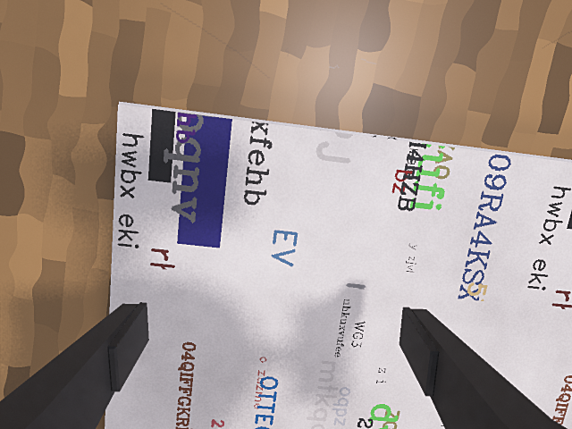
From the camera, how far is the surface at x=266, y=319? 17.1cm
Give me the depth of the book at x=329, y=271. 16.7cm
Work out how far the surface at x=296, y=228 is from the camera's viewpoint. 16.3cm
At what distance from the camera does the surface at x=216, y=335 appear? 17.1cm
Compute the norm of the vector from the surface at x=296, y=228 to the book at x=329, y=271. 2.2cm
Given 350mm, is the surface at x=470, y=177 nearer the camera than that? yes
